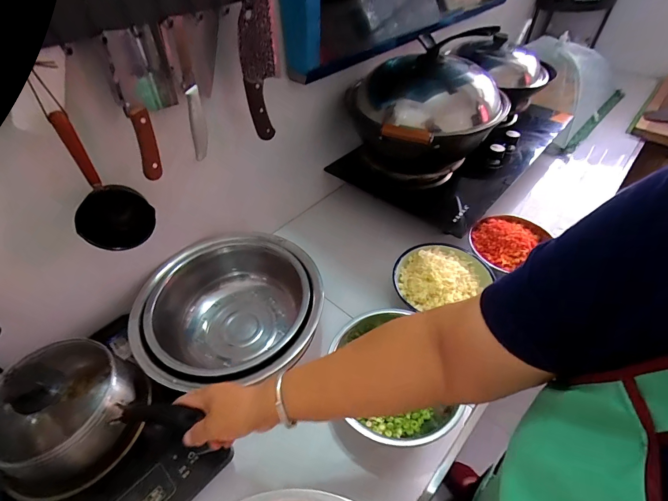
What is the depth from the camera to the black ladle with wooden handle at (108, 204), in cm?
47.0
